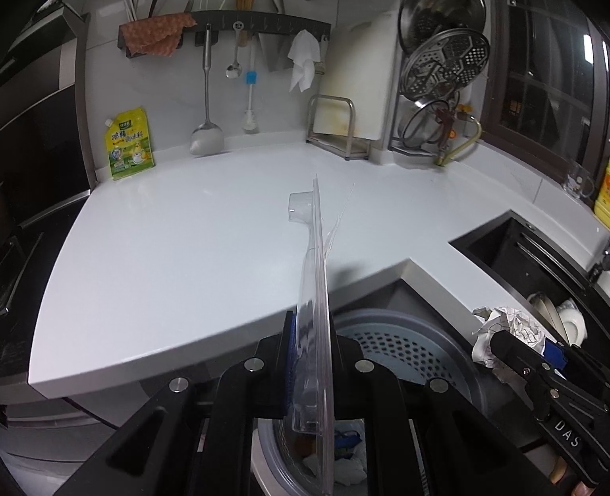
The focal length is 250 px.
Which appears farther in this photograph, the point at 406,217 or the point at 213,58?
the point at 213,58

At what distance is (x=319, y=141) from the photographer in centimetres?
69.7

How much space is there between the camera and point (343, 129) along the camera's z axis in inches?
23.55

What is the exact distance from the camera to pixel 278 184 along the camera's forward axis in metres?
0.448

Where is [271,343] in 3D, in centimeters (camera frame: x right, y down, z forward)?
(-1.4, 3.7, 9.0)

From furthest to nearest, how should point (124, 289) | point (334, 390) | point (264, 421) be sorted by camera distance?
point (124, 289)
point (264, 421)
point (334, 390)

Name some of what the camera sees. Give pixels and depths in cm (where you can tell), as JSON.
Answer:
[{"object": "yellow-green pouch", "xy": [130, 144], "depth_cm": 47.8}, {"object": "paper ball", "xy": [507, 329], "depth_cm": 12.1}, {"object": "white counter", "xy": [189, 249], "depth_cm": 27.8}, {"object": "card backing", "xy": [314, 293]}, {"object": "cutting board rack", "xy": [340, 126], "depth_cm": 60.5}, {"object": "bin", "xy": [404, 349], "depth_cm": 31.5}]

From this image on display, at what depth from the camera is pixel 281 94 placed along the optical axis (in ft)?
2.089

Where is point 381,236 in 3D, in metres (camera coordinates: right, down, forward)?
(0.107, -0.017, 0.330)

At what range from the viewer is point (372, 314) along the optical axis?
0.962 ft

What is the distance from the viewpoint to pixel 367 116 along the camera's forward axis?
1.717 ft

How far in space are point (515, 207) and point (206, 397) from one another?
84.2cm

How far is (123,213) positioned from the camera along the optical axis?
0.345 meters

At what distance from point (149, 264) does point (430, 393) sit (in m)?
0.298

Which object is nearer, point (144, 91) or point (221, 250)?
point (221, 250)

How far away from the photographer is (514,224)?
1.574 ft

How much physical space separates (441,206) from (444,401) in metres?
0.482

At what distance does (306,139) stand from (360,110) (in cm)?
26.4
